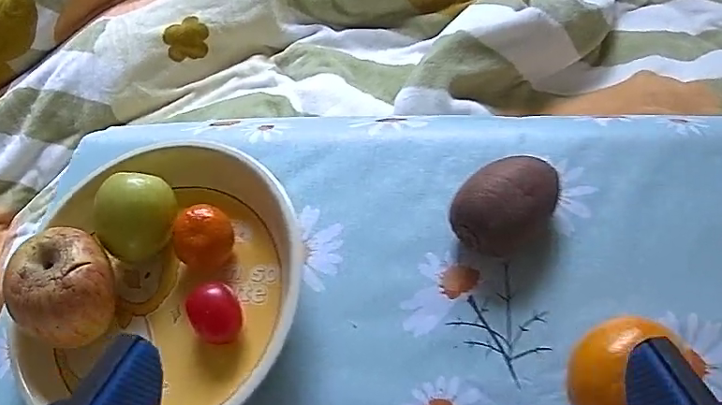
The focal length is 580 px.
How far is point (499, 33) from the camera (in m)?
0.56
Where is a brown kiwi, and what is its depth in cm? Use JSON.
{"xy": [503, 208], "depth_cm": 29.5}
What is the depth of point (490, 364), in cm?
28.2
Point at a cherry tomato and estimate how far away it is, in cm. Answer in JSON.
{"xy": [212, 311], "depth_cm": 29.0}
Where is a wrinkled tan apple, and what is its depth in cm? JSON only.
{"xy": [59, 288], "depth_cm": 27.2}
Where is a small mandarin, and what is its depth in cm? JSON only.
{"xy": [204, 238], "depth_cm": 31.1}
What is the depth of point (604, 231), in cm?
31.2
